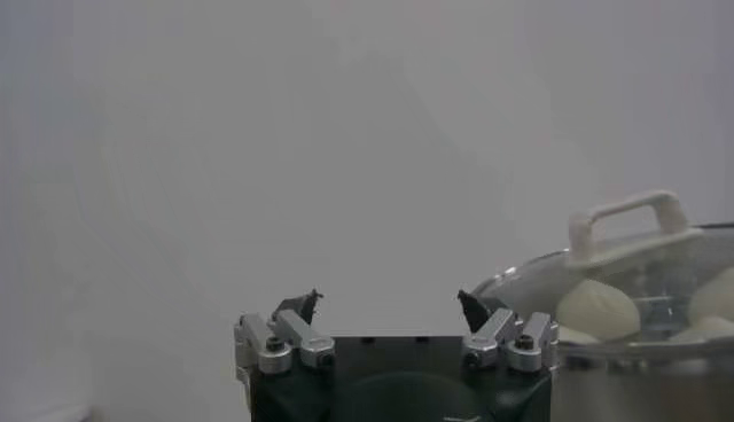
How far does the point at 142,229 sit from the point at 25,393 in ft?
1.08

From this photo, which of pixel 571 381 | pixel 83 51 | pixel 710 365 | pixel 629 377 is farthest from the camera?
pixel 83 51

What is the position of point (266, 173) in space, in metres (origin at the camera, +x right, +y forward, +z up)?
(-0.169, 0.623, 0.064)

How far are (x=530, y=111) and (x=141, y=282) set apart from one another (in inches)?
27.95

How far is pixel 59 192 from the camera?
23.95 inches

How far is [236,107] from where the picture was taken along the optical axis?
2.027 ft

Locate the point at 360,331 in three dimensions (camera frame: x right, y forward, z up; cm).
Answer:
(-1.4, 63.5, -20.1)

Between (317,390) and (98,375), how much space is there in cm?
67.6

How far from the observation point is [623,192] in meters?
0.65

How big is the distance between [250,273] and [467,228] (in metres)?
0.37

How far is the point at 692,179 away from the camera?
64.8 cm

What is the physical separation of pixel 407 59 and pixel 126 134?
18.80 inches

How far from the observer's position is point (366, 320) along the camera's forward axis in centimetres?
63.6

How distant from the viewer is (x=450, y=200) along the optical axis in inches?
25.11

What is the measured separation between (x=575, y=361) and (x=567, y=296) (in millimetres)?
188

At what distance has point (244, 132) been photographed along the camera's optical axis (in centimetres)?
62.0

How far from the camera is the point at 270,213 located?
625mm

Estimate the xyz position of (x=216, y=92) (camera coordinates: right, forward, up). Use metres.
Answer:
(-0.250, 0.615, 0.197)

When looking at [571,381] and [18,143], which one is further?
[18,143]

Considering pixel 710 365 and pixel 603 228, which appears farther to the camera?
pixel 603 228

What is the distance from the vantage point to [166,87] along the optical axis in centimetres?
61.2

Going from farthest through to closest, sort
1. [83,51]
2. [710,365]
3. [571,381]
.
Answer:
[83,51] > [571,381] > [710,365]

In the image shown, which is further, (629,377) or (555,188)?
(555,188)
